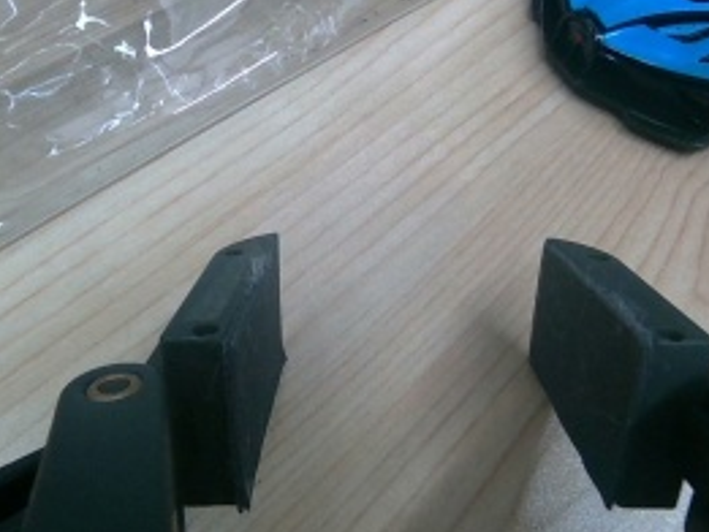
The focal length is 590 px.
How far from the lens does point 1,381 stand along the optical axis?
0.350ft

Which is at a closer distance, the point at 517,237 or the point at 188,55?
the point at 517,237

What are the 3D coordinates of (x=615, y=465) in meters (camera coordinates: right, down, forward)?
(0.033, 0.025, 0.074)

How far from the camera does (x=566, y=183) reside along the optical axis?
13.1 centimetres

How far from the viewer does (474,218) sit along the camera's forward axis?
126mm

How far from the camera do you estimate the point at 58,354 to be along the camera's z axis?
109 millimetres

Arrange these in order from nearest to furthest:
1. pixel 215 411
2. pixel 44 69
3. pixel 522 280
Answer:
pixel 215 411
pixel 522 280
pixel 44 69

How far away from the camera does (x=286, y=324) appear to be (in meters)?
0.114

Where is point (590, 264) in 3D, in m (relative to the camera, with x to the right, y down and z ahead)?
(0.034, 0.000, 0.085)

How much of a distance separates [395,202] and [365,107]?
0.093 feet

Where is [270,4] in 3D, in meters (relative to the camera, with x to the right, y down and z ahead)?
(-0.023, -0.071, 0.159)

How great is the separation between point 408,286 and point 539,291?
0.097ft

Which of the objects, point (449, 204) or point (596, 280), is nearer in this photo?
point (596, 280)

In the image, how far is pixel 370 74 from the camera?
0.147m

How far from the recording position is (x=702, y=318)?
116 millimetres

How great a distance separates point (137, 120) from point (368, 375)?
81mm

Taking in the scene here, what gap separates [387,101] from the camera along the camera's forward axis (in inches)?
5.60

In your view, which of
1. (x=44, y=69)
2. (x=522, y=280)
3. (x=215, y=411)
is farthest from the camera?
(x=44, y=69)

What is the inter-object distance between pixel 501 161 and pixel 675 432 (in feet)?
0.254

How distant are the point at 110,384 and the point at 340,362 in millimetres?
50

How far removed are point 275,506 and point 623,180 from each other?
10.1 centimetres

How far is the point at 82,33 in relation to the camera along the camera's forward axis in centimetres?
15.2
